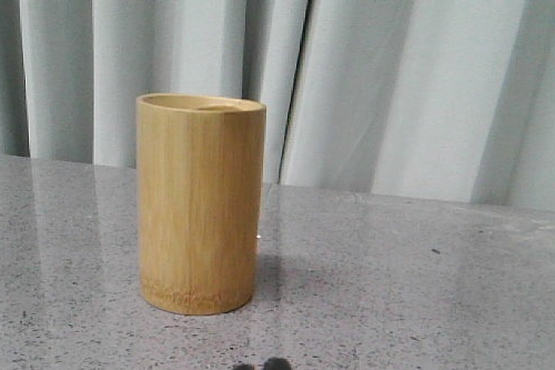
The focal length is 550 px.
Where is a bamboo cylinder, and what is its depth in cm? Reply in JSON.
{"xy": [200, 143], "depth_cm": 30.8}
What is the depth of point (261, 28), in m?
0.644
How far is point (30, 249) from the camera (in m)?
0.431
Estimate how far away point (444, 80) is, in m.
0.640
